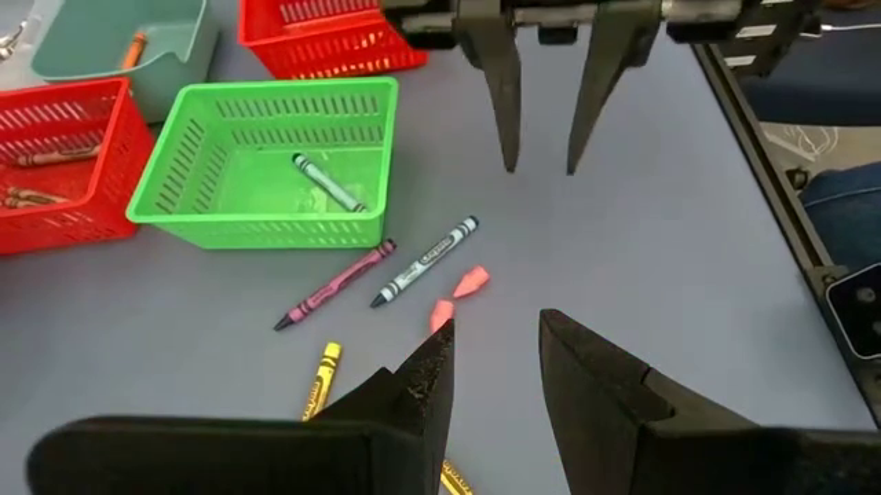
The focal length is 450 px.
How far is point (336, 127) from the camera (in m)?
0.323
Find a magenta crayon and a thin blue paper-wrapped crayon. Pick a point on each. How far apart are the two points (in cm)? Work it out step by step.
Magenta crayon: pixel (383, 249), depth: about 29.1 cm
Thin blue paper-wrapped crayon: pixel (337, 193), depth: about 31.5 cm
Difference in the image plane: about 5.3 cm
Depth difference = 31.5 - 29.1 = 2.4 cm
Total distance = sqrt(difference in the image plane^2 + depth difference^2) = sqrt(5.3^2 + 2.4^2) = 5.8 cm
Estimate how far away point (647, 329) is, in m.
0.264
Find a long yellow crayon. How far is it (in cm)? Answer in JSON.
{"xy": [328, 363], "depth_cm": 25.6}
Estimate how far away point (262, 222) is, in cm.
26.0
